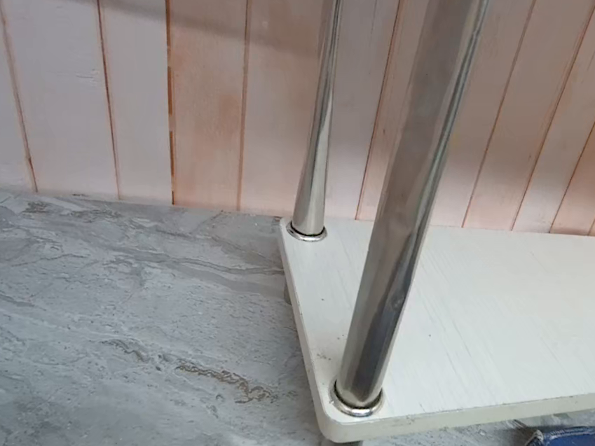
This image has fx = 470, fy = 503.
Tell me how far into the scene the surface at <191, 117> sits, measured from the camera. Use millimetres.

Measured from the camera, the surface at <191, 117> is 503 millimetres away.

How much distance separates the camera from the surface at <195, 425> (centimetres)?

The surface at <195, 425> sits 30.1 centimetres from the camera.

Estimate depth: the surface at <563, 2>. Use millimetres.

The distance between the lens and the surface at <563, 2> is 469 millimetres.

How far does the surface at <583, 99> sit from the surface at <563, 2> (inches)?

As the crow flies, the surface at <563, 2> to the surface at <583, 99> is 4.2 inches.

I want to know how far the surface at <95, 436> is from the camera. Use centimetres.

From the viewpoint of this photo, the surface at <95, 436> is 29.3 centimetres away.

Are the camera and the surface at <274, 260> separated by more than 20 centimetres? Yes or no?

yes

